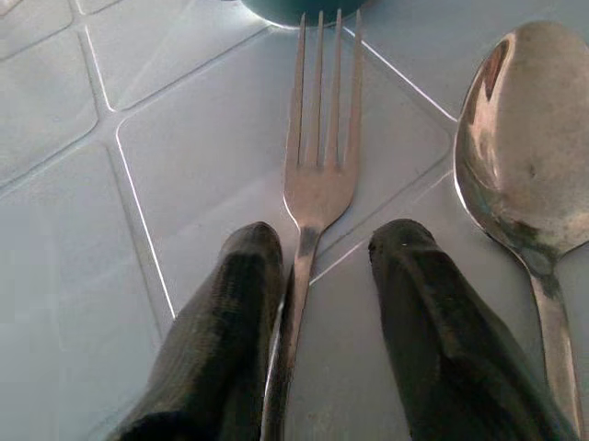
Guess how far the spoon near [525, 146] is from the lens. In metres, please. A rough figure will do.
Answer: 0.10 metres
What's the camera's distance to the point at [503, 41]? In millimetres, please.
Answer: 109 millimetres
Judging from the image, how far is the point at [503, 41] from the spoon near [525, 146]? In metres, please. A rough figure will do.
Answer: 0.03 metres
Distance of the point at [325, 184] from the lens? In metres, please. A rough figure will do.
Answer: 0.11 metres
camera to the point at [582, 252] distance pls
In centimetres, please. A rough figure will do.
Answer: 9 centimetres
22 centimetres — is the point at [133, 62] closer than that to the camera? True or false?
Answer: true
